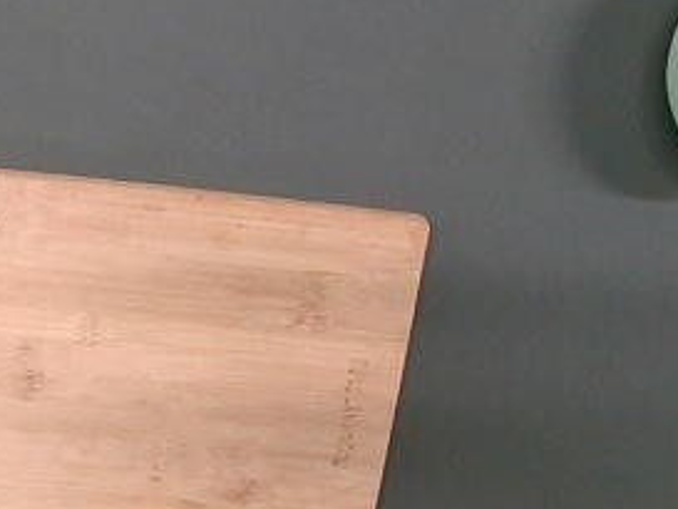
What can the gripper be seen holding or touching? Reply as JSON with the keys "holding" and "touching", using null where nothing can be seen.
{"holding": null, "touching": null}

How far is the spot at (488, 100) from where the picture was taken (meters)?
About 0.544 m.

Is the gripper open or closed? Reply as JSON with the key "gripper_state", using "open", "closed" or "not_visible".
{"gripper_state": "not_visible"}

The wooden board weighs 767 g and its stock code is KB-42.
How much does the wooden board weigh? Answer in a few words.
767 g

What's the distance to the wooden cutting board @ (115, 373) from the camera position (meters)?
About 0.539 m.

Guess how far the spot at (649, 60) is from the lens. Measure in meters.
About 0.554 m.

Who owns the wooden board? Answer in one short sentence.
I can't tell from the photo who owns the board.

